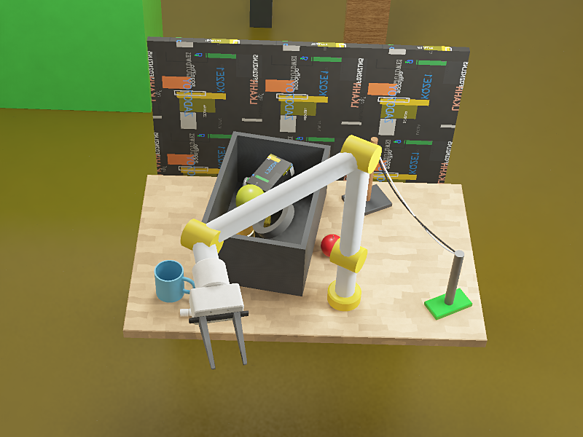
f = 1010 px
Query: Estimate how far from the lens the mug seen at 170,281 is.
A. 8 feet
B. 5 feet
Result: A. 8 feet
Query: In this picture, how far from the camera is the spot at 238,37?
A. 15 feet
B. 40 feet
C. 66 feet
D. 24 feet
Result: A. 15 feet
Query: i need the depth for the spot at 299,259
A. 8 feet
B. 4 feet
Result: A. 8 feet
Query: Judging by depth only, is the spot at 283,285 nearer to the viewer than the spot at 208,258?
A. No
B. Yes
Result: A. No
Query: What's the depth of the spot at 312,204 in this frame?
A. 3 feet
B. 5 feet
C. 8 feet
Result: C. 8 feet
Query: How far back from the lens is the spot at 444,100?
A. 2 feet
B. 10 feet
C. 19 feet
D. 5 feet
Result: B. 10 feet
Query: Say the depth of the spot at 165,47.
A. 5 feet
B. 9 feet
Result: B. 9 feet
